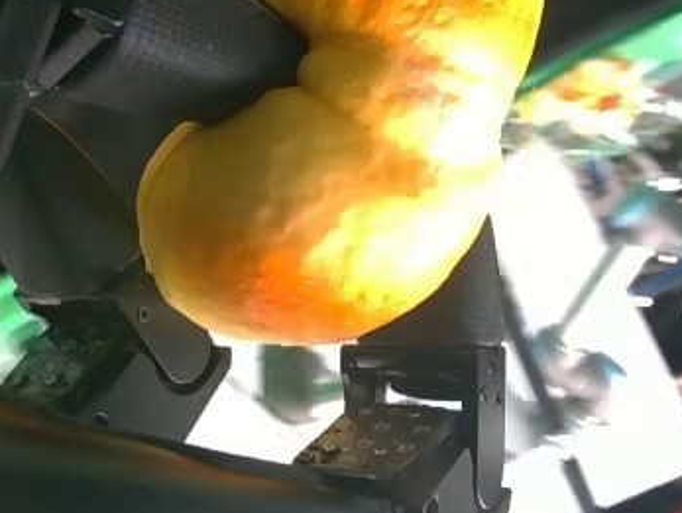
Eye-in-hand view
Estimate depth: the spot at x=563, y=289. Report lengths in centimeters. 186.0 cm
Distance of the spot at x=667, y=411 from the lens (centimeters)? 187.2 cm
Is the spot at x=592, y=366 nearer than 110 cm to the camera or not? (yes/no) No
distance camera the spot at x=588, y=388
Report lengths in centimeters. 165.9 cm
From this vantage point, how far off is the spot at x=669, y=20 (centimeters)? 87.8 cm
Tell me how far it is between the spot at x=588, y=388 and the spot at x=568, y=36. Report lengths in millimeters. 999 mm
